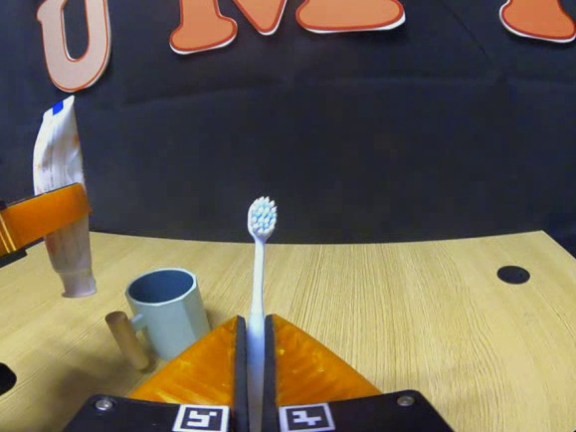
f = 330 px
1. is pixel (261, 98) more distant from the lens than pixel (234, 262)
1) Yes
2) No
2) No
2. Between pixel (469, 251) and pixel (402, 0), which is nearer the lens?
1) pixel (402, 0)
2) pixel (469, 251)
1) pixel (402, 0)
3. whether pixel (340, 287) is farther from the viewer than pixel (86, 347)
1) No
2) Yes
2) Yes
